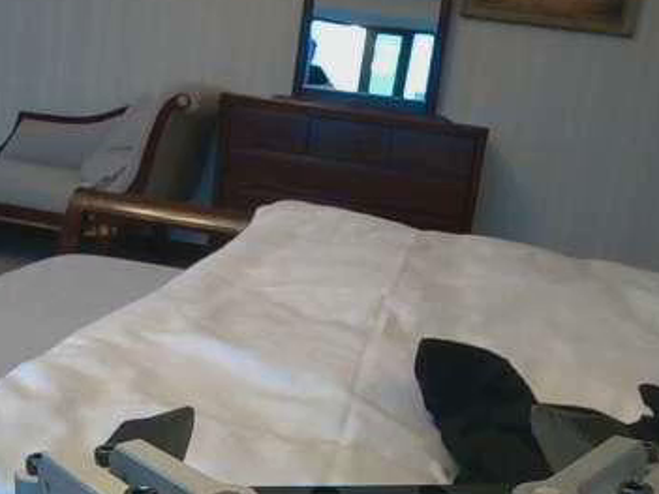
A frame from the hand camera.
How far does point (517, 288) lie from the point of view of this shot?
[A] 0.30 metres [B] 2.26 metres [C] 1.15 metres [D] 0.59 metres
-> [C]
Can you estimate how far point (2, 250) is from point (183, 23)?
[A] 0.88 metres [B] 1.40 metres
-> [B]
Out of point (472, 192) and point (276, 61), which one is the farther away?
[A] point (472, 192) [B] point (276, 61)
-> [B]
